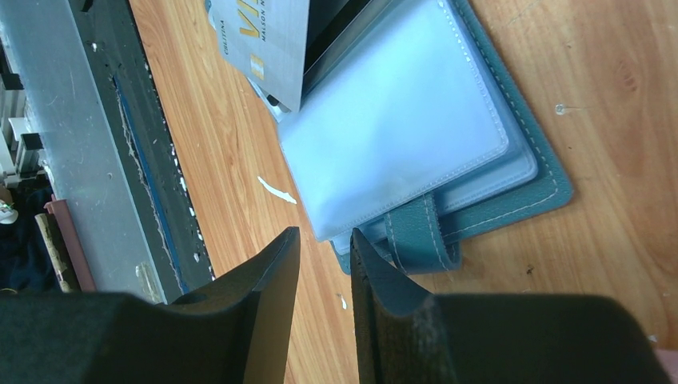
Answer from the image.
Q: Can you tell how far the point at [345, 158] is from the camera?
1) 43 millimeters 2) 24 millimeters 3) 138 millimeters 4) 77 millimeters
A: 3)
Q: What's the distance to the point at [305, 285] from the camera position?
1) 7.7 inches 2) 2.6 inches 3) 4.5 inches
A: 1)
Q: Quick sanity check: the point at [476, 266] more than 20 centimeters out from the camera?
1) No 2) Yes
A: 1)
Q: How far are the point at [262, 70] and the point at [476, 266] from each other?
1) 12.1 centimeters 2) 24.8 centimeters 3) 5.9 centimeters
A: 1)
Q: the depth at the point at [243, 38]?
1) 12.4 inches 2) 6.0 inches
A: 2)
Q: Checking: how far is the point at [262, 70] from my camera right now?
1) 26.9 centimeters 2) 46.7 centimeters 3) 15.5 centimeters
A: 3)
